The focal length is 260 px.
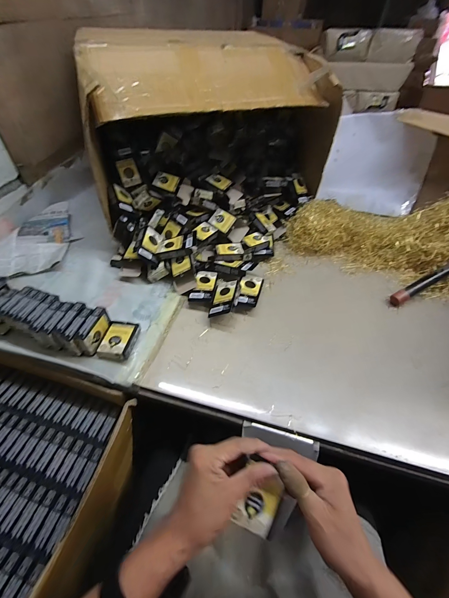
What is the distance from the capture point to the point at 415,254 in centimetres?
64.6

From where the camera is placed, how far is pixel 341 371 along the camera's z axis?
48.4 cm

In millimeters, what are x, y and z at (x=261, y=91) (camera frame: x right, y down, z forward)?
(82, -455, 575)

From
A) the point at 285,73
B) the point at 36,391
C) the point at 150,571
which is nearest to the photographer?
the point at 150,571

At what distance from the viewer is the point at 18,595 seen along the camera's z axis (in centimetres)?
33.7

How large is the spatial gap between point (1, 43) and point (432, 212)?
3.430 feet

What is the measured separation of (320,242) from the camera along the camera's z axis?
0.685m

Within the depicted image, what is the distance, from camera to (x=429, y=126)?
2.456 feet

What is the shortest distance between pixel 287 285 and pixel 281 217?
25.1 centimetres

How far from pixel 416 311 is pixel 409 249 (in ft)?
0.548

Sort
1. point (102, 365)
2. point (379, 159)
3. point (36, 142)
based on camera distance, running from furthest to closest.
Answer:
1. point (379, 159)
2. point (36, 142)
3. point (102, 365)

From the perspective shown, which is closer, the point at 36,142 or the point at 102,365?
the point at 102,365

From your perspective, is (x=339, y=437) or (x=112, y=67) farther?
(x=112, y=67)

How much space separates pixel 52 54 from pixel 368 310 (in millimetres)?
996

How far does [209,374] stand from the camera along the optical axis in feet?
1.525

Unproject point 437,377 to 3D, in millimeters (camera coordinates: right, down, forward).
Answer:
(378, 139, 465)

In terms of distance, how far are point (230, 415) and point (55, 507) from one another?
0.969ft

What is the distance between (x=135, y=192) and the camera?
2.225 ft

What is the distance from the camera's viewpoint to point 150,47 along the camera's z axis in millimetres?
571

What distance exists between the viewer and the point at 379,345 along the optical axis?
514 mm

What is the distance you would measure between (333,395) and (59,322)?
49.4 centimetres

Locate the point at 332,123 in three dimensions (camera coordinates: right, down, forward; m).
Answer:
(0.258, -0.421, 0.629)

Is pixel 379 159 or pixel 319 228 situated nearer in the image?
pixel 319 228
